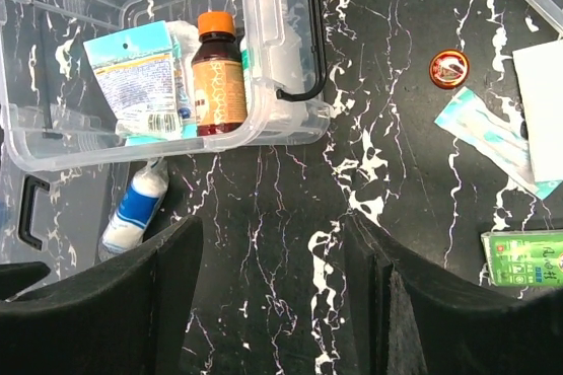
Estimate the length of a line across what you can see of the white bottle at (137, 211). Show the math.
True size ≈ 3.0 cm
Endpoints: (121, 203), (151, 219)
Apparent size = √((151 − 121)² + (219 − 203)²) = 34 px
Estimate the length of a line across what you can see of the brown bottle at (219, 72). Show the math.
True size ≈ 3.7 cm
Endpoints: (193, 74), (241, 71)
Apparent size = √((241 − 193)² + (74 − 71)²) = 48 px
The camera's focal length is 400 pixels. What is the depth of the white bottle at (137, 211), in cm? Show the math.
Distance = focal length × true size / apparent size = 400 × 3.0 / 34 = 35.3 cm
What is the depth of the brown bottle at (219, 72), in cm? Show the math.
Distance = focal length × true size / apparent size = 400 × 3.7 / 48 = 30.8 cm
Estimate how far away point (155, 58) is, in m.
0.330
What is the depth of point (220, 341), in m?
0.374
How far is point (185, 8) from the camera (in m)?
0.364
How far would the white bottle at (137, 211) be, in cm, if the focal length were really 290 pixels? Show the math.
Distance = focal length × true size / apparent size = 290 × 3.0 / 34 = 25.6 cm
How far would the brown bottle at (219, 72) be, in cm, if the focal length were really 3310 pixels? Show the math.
Distance = focal length × true size / apparent size = 3310 × 3.7 / 48 = 255.1 cm
